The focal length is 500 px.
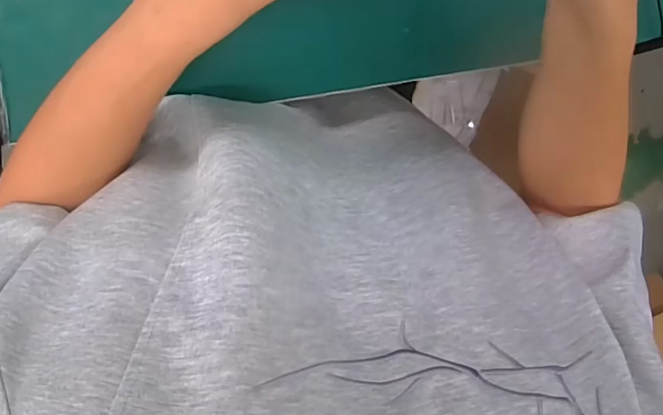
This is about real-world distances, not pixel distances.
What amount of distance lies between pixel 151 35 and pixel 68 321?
0.509ft

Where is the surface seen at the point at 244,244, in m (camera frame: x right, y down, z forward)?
(-0.041, 0.018, 0.231)

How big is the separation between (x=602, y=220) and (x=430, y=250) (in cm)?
12.7

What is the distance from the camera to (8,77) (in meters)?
0.325

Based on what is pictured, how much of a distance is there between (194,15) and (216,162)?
0.277 ft

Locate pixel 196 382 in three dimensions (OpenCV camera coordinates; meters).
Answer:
(-0.053, 0.074, 0.190)

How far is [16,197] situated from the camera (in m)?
0.290

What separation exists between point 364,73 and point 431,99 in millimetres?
848

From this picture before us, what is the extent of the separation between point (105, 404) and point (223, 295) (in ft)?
0.233

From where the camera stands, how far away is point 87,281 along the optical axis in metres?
0.229

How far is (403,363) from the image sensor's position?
22.0 centimetres

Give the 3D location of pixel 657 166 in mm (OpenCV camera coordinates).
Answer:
(1189, -80, 1515)

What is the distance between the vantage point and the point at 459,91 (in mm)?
1144

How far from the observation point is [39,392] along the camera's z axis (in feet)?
0.596

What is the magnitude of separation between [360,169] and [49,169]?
21.4cm

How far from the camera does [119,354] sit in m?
0.194

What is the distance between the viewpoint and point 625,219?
297 mm

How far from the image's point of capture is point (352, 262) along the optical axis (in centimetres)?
27.2
